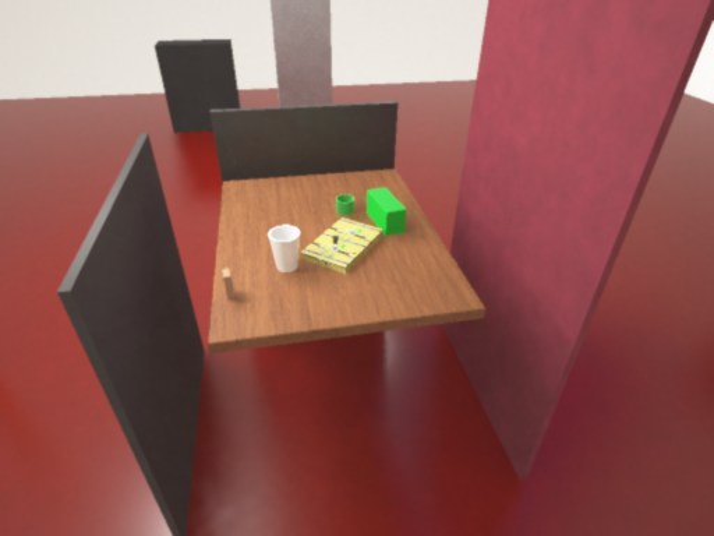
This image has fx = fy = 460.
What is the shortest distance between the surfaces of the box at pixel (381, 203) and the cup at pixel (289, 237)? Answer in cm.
24.7 cm
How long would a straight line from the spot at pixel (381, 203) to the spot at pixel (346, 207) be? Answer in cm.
11.9 cm
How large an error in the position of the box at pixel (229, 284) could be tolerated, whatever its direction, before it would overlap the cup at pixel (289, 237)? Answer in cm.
11.2 cm
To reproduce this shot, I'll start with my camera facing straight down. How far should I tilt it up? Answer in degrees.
54 degrees
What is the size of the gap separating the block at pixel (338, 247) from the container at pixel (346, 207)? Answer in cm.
4.7 cm
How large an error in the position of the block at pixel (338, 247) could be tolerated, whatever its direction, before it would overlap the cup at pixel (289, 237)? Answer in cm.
1.8 cm
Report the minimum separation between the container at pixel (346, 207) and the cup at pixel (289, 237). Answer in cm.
24.9 cm
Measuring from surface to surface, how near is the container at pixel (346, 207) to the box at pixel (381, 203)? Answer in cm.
3.6 cm
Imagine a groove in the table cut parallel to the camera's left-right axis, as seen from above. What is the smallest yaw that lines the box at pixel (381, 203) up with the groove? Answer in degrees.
69 degrees
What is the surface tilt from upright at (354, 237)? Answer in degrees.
90 degrees
